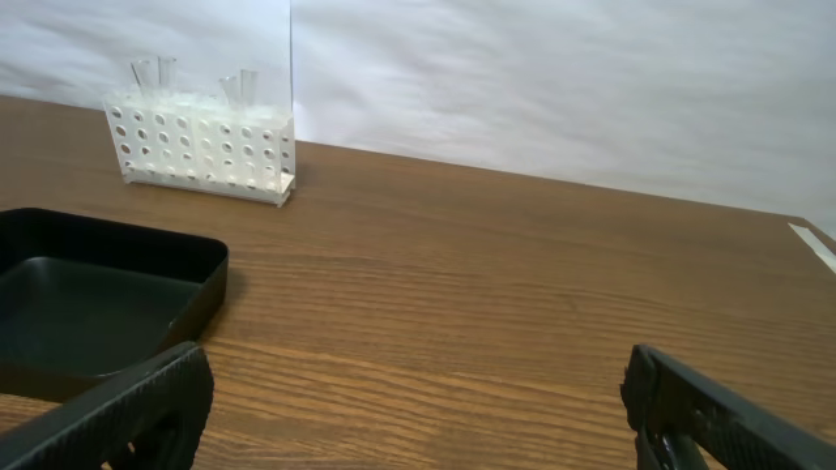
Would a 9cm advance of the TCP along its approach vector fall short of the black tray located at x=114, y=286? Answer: yes
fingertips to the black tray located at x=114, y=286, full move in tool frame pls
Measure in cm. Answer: The gripper should go 24.2cm to the left, 11.8cm down and 19.9cm forward.
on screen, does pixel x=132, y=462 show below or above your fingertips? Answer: Pixel x=132, y=462 appears below the fingertips in the shot.
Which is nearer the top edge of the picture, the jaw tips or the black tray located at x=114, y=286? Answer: The black tray located at x=114, y=286 is nearer the top of the picture than the jaw tips.
